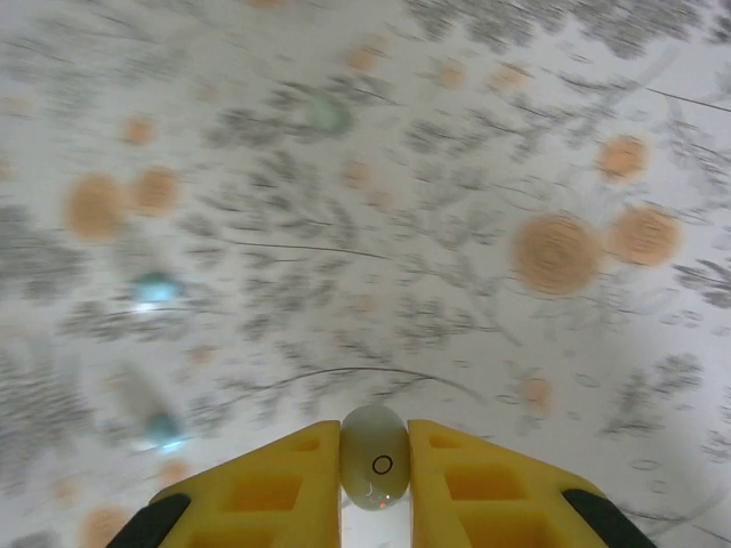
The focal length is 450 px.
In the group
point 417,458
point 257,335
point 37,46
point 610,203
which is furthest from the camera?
point 37,46

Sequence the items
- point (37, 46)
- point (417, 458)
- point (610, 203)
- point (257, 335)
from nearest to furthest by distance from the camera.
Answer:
1. point (417, 458)
2. point (610, 203)
3. point (257, 335)
4. point (37, 46)

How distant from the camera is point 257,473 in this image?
0.070 m

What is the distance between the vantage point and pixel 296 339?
0.782ft

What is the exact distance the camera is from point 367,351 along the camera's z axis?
231 mm

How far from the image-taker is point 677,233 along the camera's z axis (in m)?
0.204

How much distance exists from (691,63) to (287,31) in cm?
20.2

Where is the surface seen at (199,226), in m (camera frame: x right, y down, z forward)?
(-0.096, -0.027, 0.251)

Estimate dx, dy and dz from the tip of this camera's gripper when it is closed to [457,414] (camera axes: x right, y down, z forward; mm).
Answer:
(43, 35, 128)

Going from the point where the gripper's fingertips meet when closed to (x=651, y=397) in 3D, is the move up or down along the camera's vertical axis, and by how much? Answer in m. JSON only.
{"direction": "down", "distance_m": 0.022}

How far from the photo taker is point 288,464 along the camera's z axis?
0.073 metres

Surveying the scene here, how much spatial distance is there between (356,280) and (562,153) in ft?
0.390

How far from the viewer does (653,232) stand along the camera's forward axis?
0.206m

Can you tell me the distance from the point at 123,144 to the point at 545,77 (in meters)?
0.237

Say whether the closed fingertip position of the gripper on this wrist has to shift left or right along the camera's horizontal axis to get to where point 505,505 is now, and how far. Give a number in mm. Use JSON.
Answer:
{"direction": "right", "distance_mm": 17}

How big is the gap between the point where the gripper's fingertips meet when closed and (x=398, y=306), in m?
0.137

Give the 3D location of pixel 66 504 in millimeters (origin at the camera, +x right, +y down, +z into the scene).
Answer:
(-180, 137, 262)

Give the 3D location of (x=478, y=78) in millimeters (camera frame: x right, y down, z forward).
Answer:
(55, -99, 224)

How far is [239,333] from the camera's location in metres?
0.245

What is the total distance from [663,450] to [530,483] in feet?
0.604

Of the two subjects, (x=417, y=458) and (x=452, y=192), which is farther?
(x=452, y=192)

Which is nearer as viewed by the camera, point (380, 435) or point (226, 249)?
point (380, 435)

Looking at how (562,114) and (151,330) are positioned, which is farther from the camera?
(151,330)

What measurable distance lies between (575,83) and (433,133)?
0.071 metres

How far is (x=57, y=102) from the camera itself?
27.2cm

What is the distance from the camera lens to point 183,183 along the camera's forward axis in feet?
0.832

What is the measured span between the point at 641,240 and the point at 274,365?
7.59 inches
